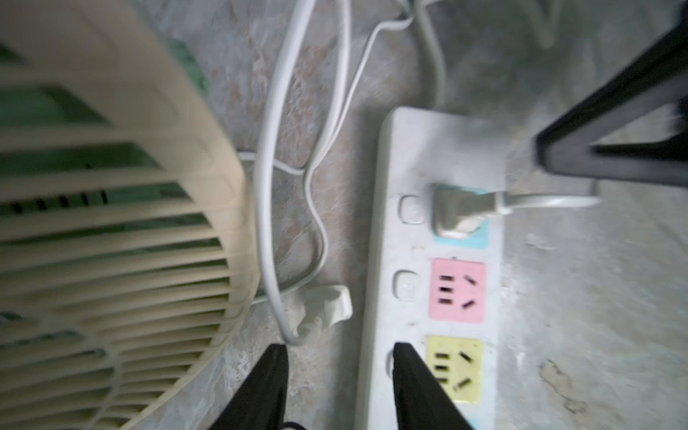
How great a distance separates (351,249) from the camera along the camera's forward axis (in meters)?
0.167

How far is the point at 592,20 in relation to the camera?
19.1cm

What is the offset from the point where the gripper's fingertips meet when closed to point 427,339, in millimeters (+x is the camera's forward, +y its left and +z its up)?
(44, -50, -16)

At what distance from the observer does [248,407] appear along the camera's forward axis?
62 mm

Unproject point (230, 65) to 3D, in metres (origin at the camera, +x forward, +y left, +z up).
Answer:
(0.169, 0.077, 0.100)

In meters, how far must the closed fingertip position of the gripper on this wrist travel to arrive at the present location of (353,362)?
0.080

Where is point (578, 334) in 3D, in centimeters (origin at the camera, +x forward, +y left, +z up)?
(17.5, -17.4, -8.0)

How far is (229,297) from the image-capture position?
9.5 cm

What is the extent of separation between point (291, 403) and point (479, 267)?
0.145 m

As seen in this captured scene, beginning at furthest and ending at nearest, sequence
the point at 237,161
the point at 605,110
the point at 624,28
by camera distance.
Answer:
the point at 624,28
the point at 605,110
the point at 237,161

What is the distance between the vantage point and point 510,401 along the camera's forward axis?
0.552ft

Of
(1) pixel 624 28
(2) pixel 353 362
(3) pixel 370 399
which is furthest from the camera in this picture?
(1) pixel 624 28

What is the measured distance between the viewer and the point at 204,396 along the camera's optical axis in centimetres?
15.5

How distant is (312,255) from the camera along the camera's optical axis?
0.542 ft

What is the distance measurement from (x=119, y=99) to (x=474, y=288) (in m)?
0.167

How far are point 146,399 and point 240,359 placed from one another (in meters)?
0.053

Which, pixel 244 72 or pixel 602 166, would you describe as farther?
pixel 244 72

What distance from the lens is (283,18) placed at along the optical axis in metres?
0.173

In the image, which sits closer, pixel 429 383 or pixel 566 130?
pixel 429 383

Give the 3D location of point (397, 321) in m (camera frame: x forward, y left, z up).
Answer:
(0.139, -0.033, -0.056)

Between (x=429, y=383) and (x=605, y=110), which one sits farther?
(x=605, y=110)

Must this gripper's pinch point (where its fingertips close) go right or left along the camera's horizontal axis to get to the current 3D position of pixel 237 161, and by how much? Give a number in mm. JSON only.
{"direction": "left", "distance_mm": 28}

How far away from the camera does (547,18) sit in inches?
7.41

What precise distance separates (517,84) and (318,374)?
246 millimetres

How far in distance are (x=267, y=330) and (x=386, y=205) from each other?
0.359 ft

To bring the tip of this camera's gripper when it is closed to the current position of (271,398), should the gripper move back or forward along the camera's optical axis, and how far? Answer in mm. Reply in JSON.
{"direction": "back", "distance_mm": 22}

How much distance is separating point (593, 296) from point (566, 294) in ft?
0.071
